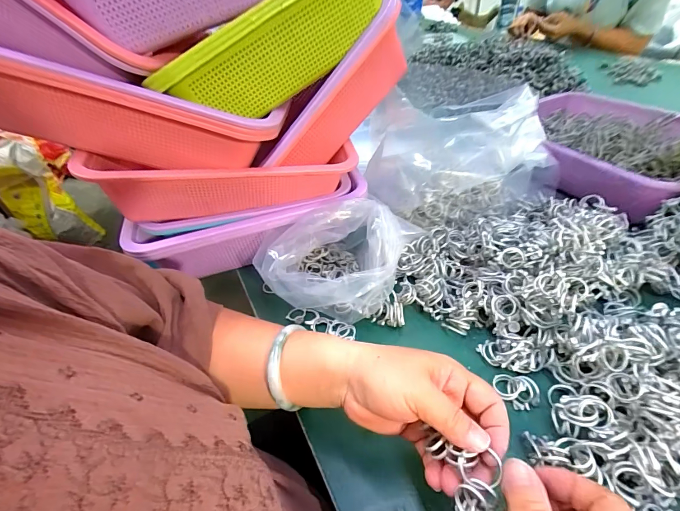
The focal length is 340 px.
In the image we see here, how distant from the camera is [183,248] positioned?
392 millimetres

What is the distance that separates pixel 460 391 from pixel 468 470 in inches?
1.84

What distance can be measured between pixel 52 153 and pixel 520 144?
2.618 meters

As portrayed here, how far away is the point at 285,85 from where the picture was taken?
0.344 meters

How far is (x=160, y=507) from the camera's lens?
141 millimetres

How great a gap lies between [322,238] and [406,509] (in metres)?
0.265

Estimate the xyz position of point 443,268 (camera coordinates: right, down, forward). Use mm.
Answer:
(123, 16, 409)

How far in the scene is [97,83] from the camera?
28.6cm

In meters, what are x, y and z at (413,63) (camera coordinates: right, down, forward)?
(0.221, -0.578, 1.033)

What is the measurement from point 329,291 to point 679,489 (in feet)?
0.998

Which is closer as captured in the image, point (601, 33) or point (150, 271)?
point (150, 271)

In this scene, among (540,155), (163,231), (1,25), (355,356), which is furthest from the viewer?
(540,155)

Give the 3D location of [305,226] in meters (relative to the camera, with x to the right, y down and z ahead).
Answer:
(-0.040, -0.034, 0.398)

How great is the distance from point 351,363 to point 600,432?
7.83 inches

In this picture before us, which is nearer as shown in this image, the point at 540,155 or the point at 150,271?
the point at 150,271

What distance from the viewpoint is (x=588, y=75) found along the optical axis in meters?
0.876

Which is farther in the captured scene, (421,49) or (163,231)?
(421,49)

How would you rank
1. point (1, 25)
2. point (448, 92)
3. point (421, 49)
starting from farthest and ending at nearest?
point (421, 49) > point (448, 92) > point (1, 25)

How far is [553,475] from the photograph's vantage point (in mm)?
203

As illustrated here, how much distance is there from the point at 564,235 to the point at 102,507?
1.344ft

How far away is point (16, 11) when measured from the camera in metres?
0.271

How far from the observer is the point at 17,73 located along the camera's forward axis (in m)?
0.283

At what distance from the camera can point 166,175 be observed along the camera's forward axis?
34.3cm
